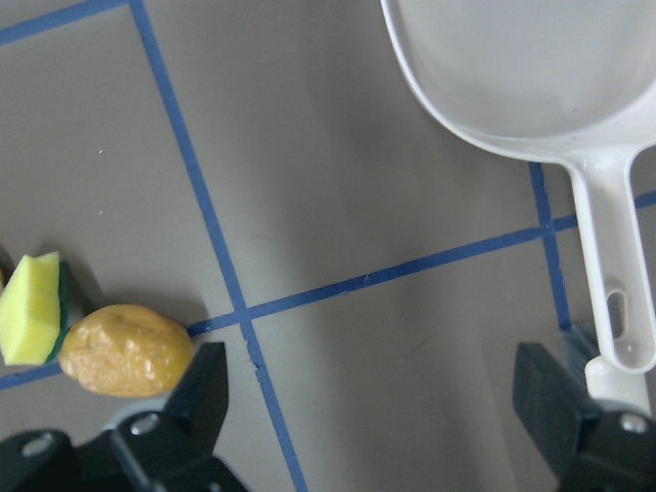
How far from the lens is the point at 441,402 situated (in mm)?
367

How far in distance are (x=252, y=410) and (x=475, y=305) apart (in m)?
0.188

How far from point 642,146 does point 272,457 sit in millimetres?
348

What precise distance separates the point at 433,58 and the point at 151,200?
0.226 meters

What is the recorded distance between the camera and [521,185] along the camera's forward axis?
1.141 ft

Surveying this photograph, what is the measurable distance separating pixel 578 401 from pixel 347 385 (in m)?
0.272

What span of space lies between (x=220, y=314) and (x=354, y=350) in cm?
10.4

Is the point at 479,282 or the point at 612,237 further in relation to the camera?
the point at 479,282

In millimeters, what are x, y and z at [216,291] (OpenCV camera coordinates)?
(-86, 35, 354)

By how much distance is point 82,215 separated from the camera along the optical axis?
1.131ft

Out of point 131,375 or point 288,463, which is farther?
point 288,463

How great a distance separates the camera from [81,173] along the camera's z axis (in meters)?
0.341

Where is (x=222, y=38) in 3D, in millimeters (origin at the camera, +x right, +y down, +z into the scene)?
(-76, -144, 331)

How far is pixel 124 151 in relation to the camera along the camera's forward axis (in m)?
0.339

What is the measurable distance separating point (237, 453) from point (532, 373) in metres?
0.305

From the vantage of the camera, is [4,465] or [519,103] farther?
[519,103]

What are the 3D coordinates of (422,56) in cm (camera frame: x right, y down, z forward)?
(6.4, -13.3, 33.4)

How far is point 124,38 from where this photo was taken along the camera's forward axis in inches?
12.99

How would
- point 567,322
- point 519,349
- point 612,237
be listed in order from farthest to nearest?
1. point 567,322
2. point 612,237
3. point 519,349

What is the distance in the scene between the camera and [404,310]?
1.175 ft

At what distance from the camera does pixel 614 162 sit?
306mm

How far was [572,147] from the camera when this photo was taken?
33.0 centimetres

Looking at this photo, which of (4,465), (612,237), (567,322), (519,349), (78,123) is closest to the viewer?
(4,465)
